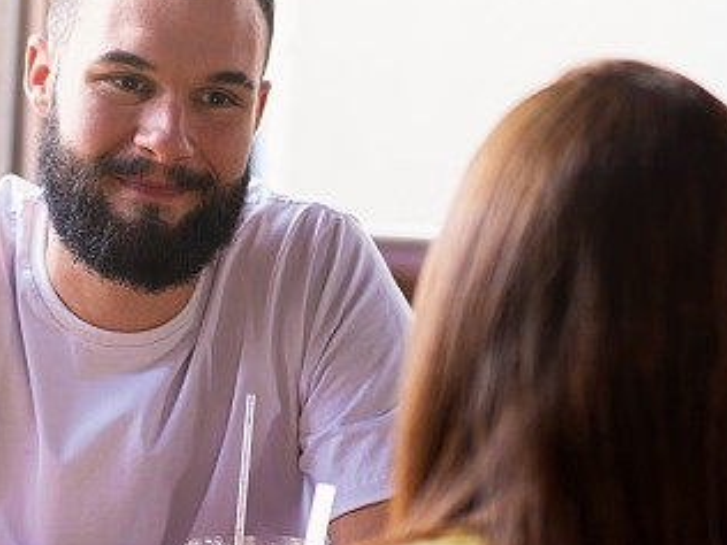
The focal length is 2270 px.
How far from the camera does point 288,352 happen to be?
83.3 inches

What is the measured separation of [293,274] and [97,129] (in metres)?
0.24

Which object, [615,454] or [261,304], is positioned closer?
[615,454]

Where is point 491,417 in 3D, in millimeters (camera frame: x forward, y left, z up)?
(1041, -59, -66)

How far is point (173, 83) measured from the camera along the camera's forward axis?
203 cm

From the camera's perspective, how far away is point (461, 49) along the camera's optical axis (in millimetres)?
9401

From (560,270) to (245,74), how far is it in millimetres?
1059

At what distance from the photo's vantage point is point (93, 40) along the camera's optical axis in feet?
6.71

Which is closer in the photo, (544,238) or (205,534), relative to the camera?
(544,238)

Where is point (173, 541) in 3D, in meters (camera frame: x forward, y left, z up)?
(2.03, 0.17, -0.24)

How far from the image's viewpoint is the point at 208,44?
6.66 ft

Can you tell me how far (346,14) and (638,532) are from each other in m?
8.36

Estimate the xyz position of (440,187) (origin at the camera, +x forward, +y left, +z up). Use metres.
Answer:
(9.38, -0.32, 0.35)

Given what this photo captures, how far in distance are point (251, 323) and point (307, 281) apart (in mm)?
71

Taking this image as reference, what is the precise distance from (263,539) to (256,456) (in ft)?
1.56

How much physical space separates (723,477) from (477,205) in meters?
0.17

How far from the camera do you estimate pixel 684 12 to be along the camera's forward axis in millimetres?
9396

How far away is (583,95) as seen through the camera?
1.06m

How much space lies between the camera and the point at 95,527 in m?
2.00

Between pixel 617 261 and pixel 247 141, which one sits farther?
pixel 247 141

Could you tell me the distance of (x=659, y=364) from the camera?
102 cm
